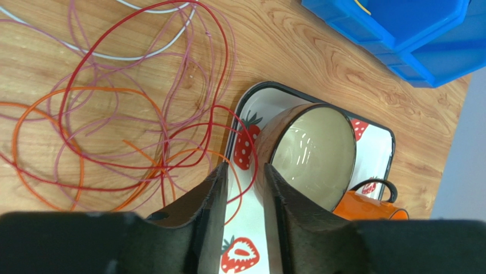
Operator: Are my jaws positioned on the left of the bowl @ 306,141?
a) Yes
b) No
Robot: a
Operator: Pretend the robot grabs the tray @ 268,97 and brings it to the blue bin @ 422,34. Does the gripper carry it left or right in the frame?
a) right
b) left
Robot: a
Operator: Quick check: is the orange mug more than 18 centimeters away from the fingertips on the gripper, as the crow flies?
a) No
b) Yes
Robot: b
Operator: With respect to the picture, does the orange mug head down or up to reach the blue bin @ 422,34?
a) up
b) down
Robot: a
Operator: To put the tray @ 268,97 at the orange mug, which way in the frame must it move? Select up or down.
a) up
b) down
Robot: b
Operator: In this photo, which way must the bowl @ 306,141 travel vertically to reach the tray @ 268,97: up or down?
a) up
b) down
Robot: a
